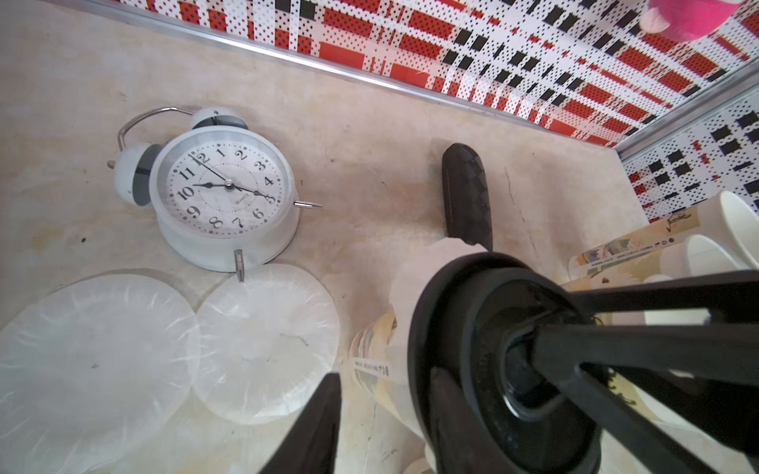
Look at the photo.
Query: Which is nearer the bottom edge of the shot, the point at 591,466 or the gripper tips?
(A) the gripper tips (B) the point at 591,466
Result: B
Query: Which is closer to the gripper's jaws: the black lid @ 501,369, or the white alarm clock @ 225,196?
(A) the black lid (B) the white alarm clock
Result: A
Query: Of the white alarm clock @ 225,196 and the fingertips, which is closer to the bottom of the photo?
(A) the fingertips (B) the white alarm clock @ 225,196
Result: A
